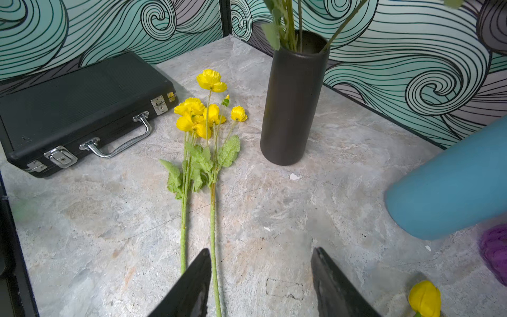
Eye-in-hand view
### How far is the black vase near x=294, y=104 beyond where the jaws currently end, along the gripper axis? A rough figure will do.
Around 21 cm

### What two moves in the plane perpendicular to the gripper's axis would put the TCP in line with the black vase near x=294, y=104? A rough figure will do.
5 cm right, then 3 cm up

